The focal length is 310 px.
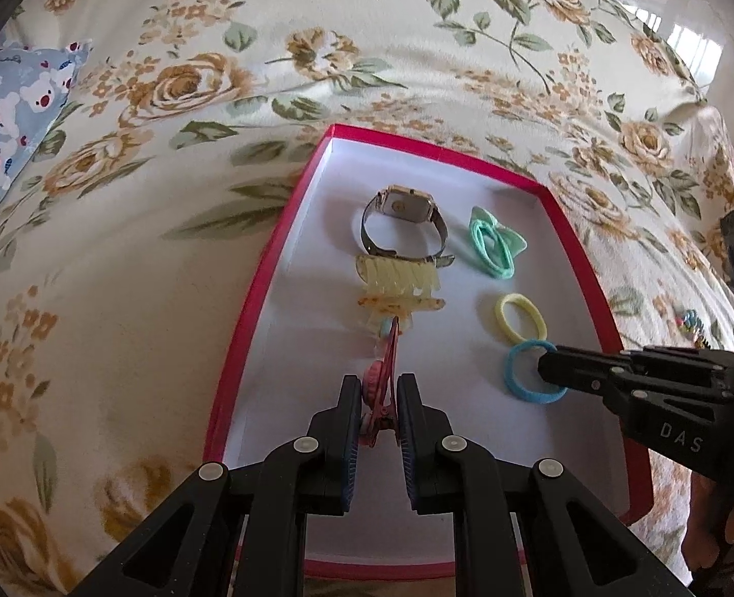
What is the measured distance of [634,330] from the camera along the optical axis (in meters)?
0.20

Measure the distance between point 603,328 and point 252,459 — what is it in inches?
8.66

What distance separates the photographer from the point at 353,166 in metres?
0.24

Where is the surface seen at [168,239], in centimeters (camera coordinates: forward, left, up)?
(17.5, 13.1, 4.0)

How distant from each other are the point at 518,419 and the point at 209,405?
152 millimetres

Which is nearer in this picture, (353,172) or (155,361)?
(155,361)

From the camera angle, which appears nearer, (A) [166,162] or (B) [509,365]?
(B) [509,365]

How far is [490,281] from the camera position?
196mm

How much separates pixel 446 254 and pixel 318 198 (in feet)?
0.32

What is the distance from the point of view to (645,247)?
27.2 cm

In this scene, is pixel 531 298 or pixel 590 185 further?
pixel 590 185

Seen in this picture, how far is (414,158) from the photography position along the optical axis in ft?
0.84

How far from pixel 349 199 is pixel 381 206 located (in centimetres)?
2.5

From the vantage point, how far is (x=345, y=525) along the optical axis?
0.334 ft

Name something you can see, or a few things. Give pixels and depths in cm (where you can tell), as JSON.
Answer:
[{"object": "red-rimmed box", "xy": [297, 346], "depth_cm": 14.6}, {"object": "beaded bracelet", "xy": [691, 325]}, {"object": "pink hair clip", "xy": [386, 368]}, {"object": "green hair tie", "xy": [493, 243]}, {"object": "watch", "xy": [404, 226], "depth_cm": 21.1}, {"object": "yellow hair tie", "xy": [521, 318]}]

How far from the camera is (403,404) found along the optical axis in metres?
0.10

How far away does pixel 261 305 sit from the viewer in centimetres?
13.6

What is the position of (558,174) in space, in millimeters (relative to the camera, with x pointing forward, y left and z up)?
(315, -236, 155)
